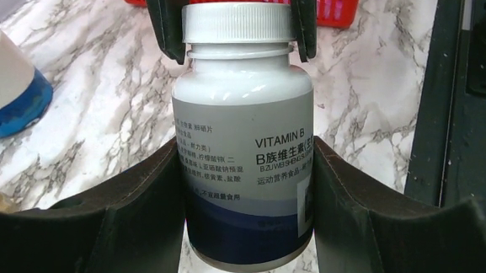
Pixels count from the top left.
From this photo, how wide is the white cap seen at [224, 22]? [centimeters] It measures about 1.1 cm.
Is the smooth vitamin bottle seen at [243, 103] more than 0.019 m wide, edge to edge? yes
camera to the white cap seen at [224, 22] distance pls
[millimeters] It's about 96 mm away.
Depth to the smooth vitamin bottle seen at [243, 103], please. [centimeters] Looks like 9.6 cm.
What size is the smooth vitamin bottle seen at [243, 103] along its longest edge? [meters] around 0.087 m
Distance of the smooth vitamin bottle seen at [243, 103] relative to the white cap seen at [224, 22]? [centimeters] ~2.4 cm
